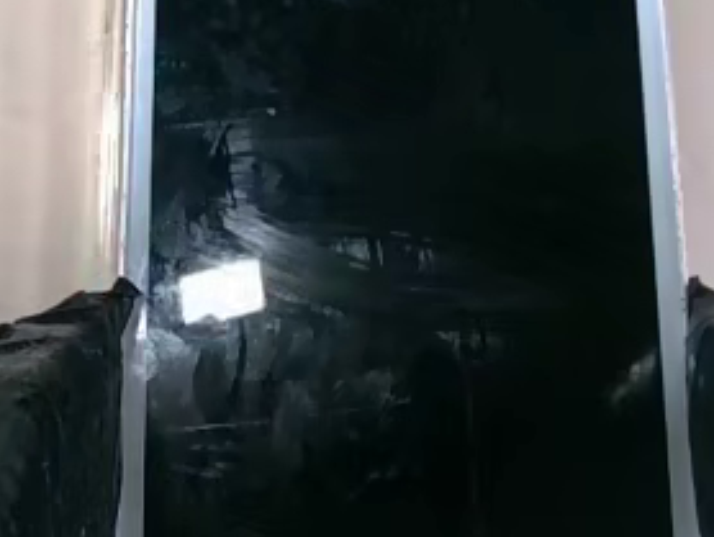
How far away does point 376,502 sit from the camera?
0.306ft

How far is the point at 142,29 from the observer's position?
10.3 centimetres

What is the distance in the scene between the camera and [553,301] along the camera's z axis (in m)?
0.098

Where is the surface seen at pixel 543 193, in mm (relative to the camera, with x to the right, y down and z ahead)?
(18, -7, 100)

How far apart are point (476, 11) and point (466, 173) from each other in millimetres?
17

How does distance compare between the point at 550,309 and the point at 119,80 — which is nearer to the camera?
the point at 550,309

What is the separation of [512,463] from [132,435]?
3.5 centimetres

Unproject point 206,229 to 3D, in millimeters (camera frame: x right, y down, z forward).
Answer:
(-15, -4, 99)

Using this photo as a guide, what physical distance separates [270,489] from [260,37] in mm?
45

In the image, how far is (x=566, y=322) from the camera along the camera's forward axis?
9.7cm

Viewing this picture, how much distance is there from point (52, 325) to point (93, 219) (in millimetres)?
39

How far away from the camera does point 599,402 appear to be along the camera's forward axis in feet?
0.313

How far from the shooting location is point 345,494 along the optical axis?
93 mm

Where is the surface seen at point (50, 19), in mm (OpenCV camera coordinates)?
(-39, -32, 128)

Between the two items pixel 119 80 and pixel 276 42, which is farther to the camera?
pixel 119 80

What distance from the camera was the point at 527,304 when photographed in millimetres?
97

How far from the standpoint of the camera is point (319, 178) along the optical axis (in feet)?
0.328

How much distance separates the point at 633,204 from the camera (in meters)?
0.100

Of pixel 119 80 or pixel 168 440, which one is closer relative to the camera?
pixel 168 440
